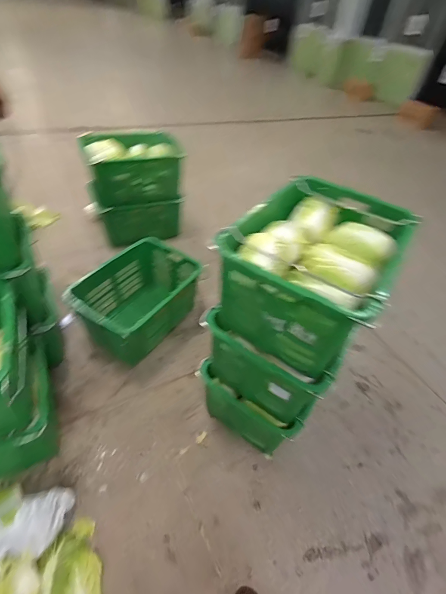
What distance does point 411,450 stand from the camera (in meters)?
1.390

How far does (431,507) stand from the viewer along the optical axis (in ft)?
4.071

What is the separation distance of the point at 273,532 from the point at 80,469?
831 millimetres

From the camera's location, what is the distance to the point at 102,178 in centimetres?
200.4

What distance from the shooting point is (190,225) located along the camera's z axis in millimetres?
2620

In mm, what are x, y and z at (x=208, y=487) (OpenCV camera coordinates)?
(-63, 804, 1299)

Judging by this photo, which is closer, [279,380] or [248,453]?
[279,380]

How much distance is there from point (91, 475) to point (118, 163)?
5.769ft

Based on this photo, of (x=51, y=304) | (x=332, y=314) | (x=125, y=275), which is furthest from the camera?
(x=125, y=275)

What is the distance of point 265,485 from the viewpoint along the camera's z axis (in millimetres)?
1307

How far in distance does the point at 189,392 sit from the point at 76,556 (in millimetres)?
759

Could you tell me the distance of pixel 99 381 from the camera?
1601mm

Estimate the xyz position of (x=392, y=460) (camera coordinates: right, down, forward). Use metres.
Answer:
(0.754, 0.728, 1.374)

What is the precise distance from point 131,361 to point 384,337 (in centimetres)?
149.0

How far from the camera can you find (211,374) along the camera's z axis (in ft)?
4.334

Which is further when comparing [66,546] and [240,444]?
[240,444]

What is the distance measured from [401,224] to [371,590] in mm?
1260

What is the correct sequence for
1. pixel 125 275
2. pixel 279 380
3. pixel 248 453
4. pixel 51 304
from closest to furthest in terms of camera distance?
pixel 279 380, pixel 248 453, pixel 51 304, pixel 125 275

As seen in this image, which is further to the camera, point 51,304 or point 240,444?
point 51,304

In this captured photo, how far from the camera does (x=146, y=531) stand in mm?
1169

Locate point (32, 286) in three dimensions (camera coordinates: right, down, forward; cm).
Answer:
(-89.8, -4.8, 145.3)

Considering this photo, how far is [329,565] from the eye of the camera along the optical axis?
1.116 metres

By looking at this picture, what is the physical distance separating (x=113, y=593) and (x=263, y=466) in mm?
683
